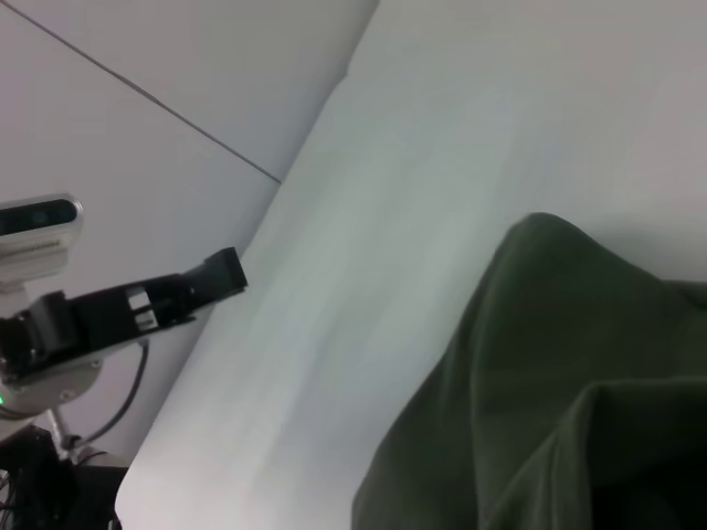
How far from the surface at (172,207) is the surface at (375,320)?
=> Approx. 408 millimetres
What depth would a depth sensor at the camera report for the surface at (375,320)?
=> Approx. 516 millimetres
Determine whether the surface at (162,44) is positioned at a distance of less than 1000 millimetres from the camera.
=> Yes
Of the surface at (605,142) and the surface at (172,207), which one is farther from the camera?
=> The surface at (172,207)
